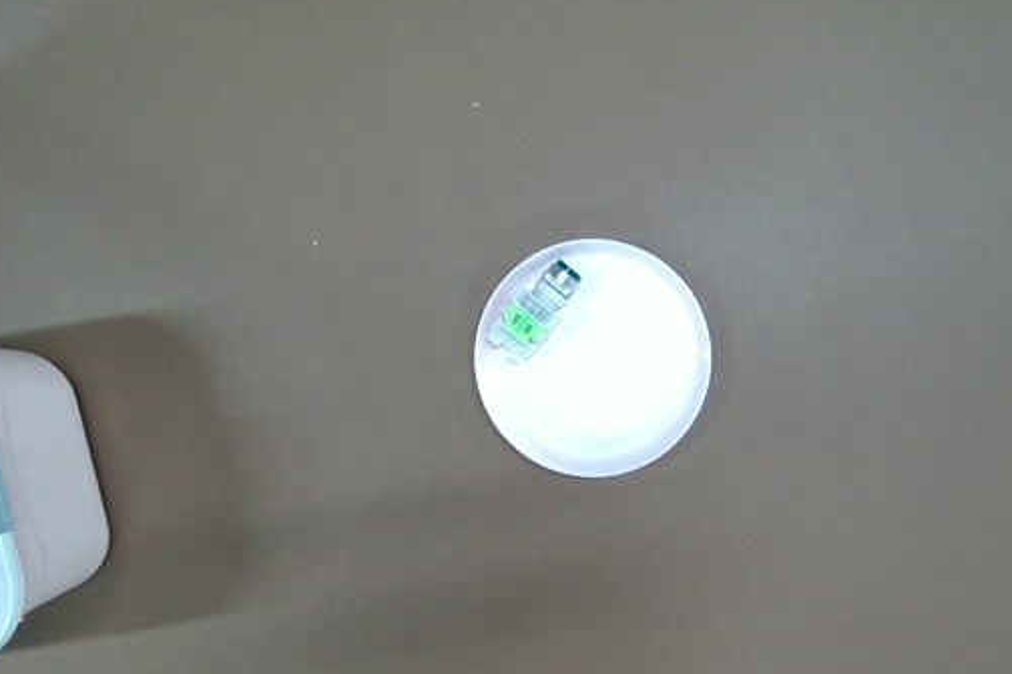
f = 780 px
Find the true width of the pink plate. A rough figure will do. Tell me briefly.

About 187mm, judging by the image.

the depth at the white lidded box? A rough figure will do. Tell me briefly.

Its depth is about 523mm.

